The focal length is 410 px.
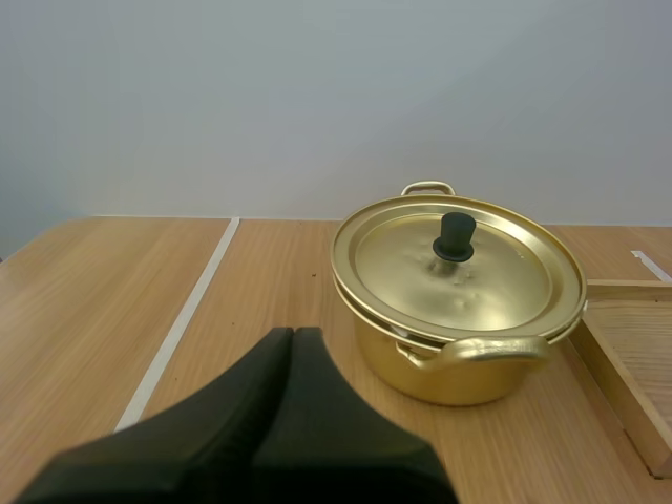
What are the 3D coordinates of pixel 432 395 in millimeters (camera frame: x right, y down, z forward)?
(57, 93, 263)

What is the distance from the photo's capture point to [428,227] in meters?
0.329

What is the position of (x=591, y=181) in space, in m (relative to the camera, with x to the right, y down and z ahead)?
(0.285, -0.080, 0.466)

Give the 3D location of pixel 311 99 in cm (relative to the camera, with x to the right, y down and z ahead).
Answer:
(-3.4, -16.0, 43.0)

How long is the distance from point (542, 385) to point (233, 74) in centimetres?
39.9

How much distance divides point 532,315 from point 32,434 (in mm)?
318

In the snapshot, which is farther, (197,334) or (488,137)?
(488,137)

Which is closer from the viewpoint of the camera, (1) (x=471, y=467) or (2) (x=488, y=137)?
(1) (x=471, y=467)

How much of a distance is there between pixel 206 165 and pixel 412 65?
0.253 m

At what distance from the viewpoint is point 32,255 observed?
1.432 feet

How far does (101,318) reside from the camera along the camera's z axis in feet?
1.142

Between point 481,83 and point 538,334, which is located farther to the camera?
point 481,83

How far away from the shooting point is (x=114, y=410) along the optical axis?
26.9 centimetres

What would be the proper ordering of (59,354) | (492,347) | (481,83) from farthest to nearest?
(481,83) > (59,354) > (492,347)

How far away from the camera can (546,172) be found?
46.2 cm

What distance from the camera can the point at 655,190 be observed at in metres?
0.468

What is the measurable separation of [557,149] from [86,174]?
1.791ft

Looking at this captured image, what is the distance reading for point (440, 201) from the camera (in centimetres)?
35.1

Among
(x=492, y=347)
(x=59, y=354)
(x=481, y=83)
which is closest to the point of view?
(x=492, y=347)

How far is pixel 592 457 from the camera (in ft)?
0.793

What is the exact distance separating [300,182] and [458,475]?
0.346 metres

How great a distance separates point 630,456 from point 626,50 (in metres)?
0.366

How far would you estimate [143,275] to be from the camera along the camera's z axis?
40.4 centimetres
